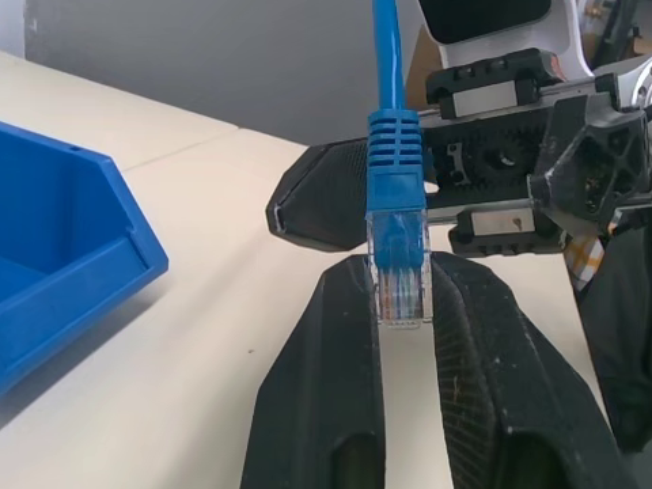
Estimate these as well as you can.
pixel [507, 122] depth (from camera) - 6.3 inches
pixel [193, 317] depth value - 11.7 inches
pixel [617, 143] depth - 5.1 inches
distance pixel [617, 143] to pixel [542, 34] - 2.3 inches
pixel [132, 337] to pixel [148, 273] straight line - 1.3 inches
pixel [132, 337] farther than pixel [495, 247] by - 3.8 inches
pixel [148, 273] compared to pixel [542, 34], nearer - pixel [542, 34]
